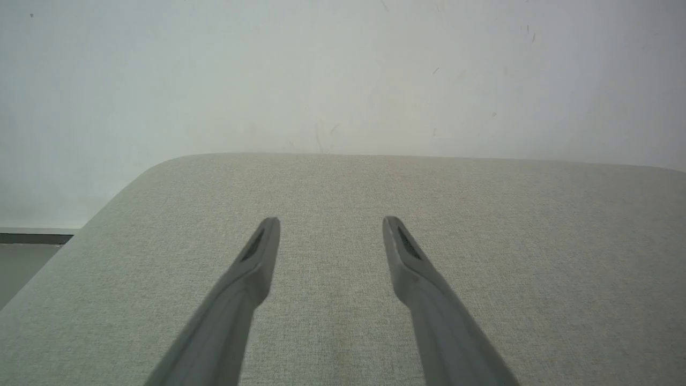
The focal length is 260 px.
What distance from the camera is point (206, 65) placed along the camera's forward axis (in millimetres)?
506

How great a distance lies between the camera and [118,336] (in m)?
0.194

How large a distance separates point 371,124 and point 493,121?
276 millimetres

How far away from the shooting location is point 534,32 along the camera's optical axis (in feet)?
1.614

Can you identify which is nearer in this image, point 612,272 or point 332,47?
point 612,272

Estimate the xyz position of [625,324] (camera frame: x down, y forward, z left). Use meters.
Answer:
(0.104, 0.183, -0.212)

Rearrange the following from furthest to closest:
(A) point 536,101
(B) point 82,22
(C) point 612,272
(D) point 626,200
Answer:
(A) point 536,101 → (B) point 82,22 → (D) point 626,200 → (C) point 612,272

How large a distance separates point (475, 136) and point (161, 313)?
63.7 centimetres

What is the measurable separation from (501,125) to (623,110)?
29.8cm

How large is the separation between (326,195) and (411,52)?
360 mm

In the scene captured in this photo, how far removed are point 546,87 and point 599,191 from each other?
33.8 centimetres

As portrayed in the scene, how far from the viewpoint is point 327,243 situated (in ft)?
0.849

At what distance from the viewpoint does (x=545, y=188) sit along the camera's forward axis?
1.053ft

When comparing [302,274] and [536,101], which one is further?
[536,101]

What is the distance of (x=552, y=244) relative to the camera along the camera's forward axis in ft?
0.807

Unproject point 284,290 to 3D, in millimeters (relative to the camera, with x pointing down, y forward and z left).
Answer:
(87, 218, 47)

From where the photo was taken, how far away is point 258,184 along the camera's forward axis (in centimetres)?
35.4

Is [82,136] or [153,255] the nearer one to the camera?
[153,255]

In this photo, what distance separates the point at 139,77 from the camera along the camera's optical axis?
1.681 ft

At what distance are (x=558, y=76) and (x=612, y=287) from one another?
0.510 m

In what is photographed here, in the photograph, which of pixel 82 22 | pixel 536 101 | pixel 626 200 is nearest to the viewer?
pixel 626 200

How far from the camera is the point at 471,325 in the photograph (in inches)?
2.55

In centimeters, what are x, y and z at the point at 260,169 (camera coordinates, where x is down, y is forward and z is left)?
(-2.3, 39.1, 11.9)
